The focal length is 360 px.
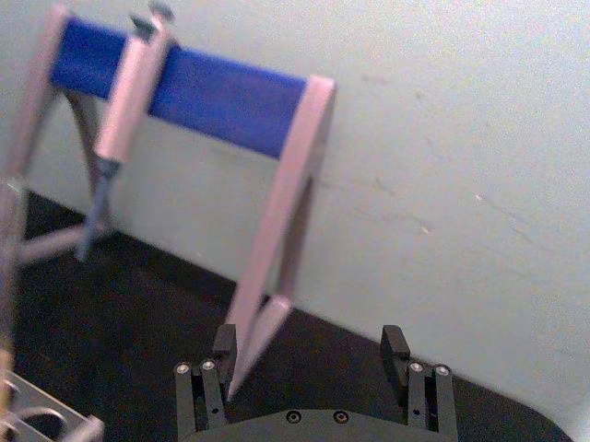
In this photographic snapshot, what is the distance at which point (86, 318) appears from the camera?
360 mm

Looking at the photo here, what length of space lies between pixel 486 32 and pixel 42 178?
2.047 ft

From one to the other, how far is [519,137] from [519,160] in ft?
0.073

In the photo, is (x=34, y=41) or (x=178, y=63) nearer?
(x=178, y=63)

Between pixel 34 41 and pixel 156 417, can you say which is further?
pixel 34 41

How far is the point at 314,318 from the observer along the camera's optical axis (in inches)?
17.80

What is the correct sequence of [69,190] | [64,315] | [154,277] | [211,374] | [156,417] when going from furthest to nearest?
[69,190]
[154,277]
[64,315]
[156,417]
[211,374]

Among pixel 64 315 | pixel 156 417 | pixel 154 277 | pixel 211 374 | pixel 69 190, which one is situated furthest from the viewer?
pixel 69 190

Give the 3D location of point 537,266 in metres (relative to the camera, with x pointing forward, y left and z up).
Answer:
(0.373, -0.254, -0.047)

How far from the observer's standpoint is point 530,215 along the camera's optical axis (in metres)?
0.362

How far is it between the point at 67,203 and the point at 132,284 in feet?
0.760

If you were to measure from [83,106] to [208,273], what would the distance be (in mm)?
248

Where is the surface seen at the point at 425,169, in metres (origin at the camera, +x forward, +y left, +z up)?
(0.382, -0.140, 0.054)

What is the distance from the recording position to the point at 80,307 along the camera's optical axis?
0.370 m

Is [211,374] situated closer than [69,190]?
Yes

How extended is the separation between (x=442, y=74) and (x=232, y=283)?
1.126 feet

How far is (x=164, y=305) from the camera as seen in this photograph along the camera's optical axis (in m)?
0.405

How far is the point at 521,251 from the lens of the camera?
37.4cm

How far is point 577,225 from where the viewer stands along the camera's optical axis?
352 millimetres

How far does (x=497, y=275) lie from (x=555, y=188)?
0.105m

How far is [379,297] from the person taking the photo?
1.426 ft

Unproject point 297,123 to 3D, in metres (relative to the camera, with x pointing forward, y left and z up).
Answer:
(0.284, -0.003, 0.076)

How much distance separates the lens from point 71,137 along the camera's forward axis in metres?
0.524
